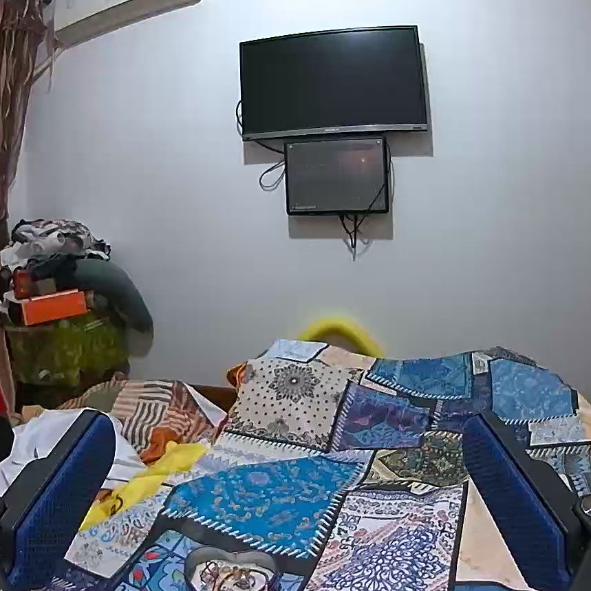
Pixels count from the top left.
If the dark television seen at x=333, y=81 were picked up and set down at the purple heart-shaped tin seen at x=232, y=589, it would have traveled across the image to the left.
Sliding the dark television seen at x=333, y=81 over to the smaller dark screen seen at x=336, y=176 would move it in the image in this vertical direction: down.
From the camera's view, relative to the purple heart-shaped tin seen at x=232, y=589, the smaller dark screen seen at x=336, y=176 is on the right.
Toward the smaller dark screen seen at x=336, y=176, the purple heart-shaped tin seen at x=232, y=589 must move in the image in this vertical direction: up.
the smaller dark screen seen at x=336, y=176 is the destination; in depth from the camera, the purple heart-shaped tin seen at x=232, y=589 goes farther
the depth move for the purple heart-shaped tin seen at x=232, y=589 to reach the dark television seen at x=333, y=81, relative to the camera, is farther
